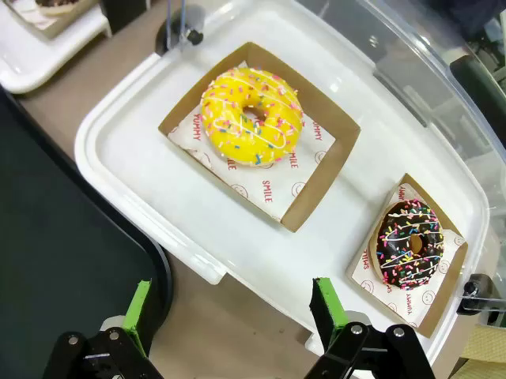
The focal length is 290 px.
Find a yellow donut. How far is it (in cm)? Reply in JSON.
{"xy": [251, 142], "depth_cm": 23.2}
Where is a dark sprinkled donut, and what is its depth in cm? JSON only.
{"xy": [406, 254], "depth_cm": 24.5}
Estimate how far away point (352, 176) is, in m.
0.29
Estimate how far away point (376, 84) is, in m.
0.31
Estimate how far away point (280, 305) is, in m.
0.23
